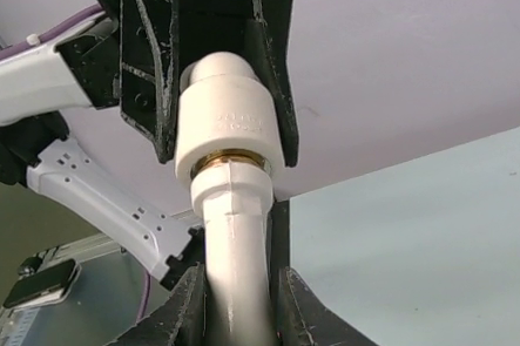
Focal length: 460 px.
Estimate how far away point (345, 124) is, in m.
0.762
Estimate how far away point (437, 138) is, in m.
0.765
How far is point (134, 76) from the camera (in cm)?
21.3
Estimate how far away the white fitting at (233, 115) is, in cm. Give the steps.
True size ≈ 3.4 cm
Endpoints: (178, 123), (275, 110)
Size in pixels = √((275 - 178)² + (123 - 110)²) = 98 px
Distance = focal length × true size / size in pixels = 460 × 3.4 / 98 = 16.0 cm
